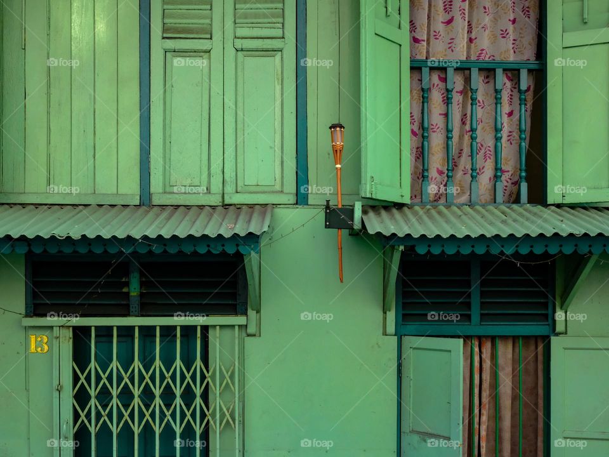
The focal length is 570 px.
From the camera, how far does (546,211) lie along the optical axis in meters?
4.73

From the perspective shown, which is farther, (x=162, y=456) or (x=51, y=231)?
(x=162, y=456)

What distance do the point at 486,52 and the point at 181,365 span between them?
3772mm

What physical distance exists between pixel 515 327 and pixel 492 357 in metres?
0.33

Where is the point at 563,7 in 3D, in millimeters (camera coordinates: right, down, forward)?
(2254, -1923, 4918)

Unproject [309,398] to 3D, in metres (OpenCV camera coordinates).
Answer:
(0.04, 1.44, 4.80)

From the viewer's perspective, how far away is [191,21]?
487 cm

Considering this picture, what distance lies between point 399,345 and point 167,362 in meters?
2.06

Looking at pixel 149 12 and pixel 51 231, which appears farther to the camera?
pixel 149 12

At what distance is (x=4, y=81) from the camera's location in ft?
15.8

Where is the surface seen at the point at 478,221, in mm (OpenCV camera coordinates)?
(1364, -57, 4445)

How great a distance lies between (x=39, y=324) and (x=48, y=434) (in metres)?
0.94

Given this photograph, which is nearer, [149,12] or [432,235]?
[432,235]

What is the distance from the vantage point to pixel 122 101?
486 centimetres

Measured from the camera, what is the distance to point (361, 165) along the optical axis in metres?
4.54

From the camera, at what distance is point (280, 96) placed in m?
4.87

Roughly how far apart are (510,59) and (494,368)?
271 cm

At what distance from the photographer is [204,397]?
16.4 feet

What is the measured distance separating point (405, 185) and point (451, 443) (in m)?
2.11

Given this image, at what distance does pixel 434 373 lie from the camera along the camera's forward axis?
4625mm

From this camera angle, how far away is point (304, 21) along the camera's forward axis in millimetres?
4875
